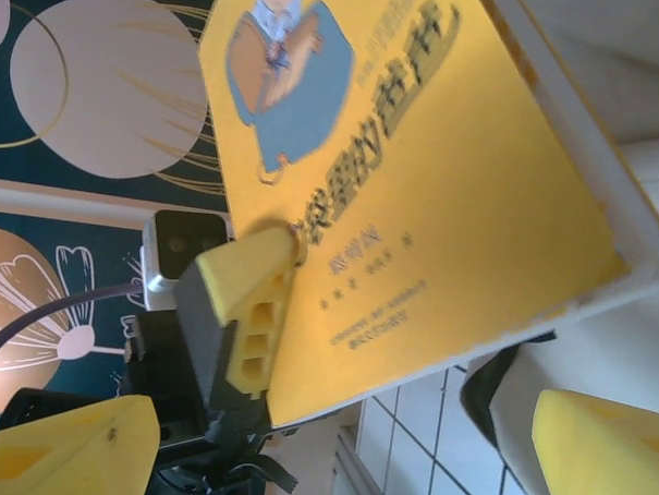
[request] Let me know the depth of pixel (x=238, y=76). Answer in a sentence.
[reply] Measured from the camera, pixel (x=238, y=76) is 0.202 meters away.
[request] How far is it from pixel (x=49, y=217) over to pixel (x=267, y=94)? Answer in a sentence.
[reply] The distance of pixel (x=49, y=217) from pixel (x=267, y=94) is about 0.537 meters.
[request] Estimate depth: pixel (x=609, y=284). Answer in a sentence.
[reply] The camera depth at pixel (x=609, y=284) is 0.075 meters.
[request] Tell me the distance from the viewpoint to pixel (x=49, y=217). Answer in a sentence.
[reply] The picture puts pixel (x=49, y=217) at a depth of 0.583 meters.
[request] Can you tell me which is farther away, pixel (x=267, y=94) or pixel (x=307, y=156)? Answer in a sentence.
[reply] Seen from the camera, of pixel (x=267, y=94) and pixel (x=307, y=156) the further one is pixel (x=267, y=94).
[request] Of pixel (x=109, y=443) and pixel (x=245, y=76), is the latter farther from the camera? Answer yes or no.
[reply] Yes.
